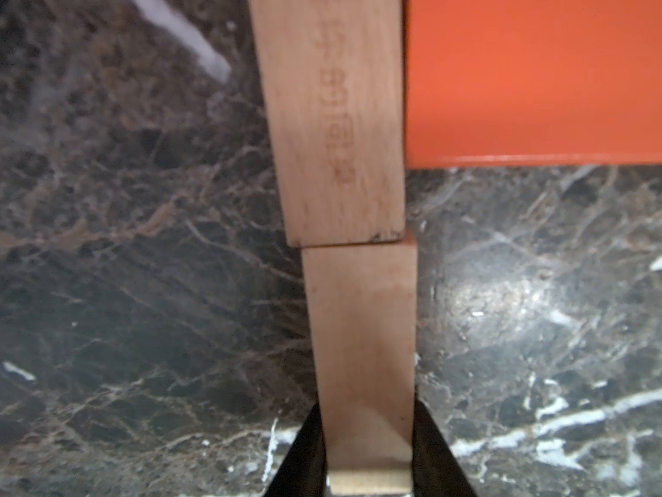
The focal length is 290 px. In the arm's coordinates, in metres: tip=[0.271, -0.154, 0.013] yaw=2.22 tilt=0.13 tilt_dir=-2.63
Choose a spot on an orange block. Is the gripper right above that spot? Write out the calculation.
Orange block: at (539, 82)
Spot straight below the gripper: (366, 417)
Offset right in the picture ≈ 0.030 m
Offset up in the picture ≈ 0.089 m
Picture right, in the arm's axes = (cos(yaw), sin(yaw)) = (cos(2.22), sin(2.22)) = (-0.605, 0.797)
Picture up, in the arm's axes = (-sin(yaw), cos(yaw)) = (-0.797, -0.605)
Move = offset right × picture right + offset up × picture up = 0.030 × (-0.605, 0.797) + 0.089 × (-0.797, -0.605) = (-0.089, -0.030) m
Goal = tip + move = (0.271, -0.154) + (-0.089, -0.030) = (0.182, -0.184) m
Distance to move = √((-0.089)² + (-0.030)²) = 0.094 m
Lined up (within 0.02 m)? 0.094 ≥ 0.02, so no
